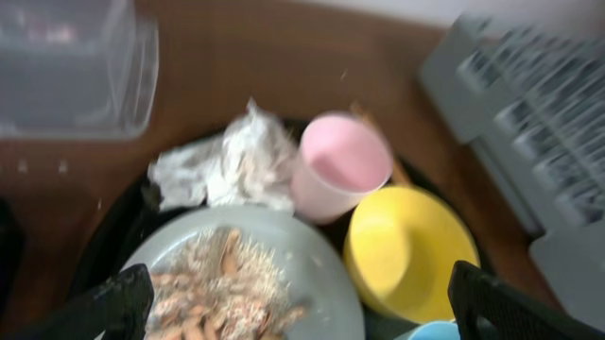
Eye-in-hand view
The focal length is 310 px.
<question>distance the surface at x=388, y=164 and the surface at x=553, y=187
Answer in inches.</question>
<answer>8.8</answer>
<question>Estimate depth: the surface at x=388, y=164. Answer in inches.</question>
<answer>9.9</answer>
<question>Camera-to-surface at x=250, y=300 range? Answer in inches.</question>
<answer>9.1</answer>
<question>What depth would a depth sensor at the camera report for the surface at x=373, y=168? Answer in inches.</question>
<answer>10.5</answer>
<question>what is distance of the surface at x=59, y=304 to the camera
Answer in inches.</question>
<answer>8.4</answer>
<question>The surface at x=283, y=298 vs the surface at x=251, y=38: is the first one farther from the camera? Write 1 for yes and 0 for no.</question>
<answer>0</answer>
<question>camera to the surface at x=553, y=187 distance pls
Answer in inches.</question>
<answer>13.2</answer>
